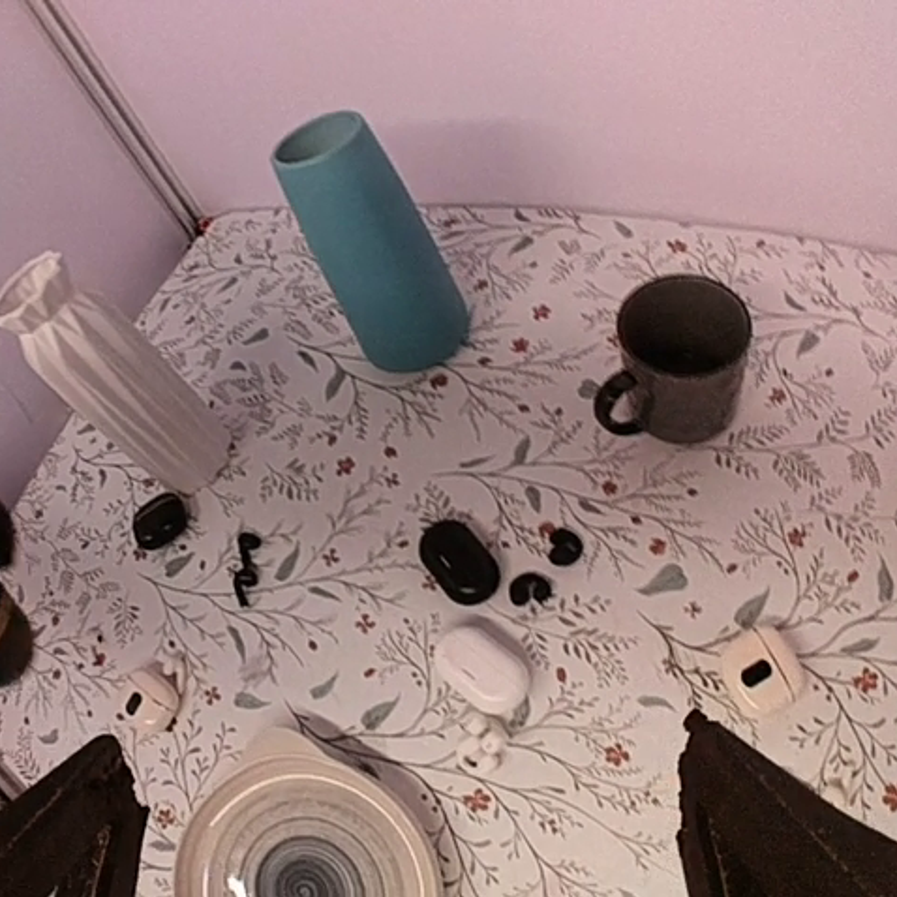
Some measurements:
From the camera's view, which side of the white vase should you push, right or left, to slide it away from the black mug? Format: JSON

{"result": "right"}

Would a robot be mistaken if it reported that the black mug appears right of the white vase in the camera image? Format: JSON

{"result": "no"}

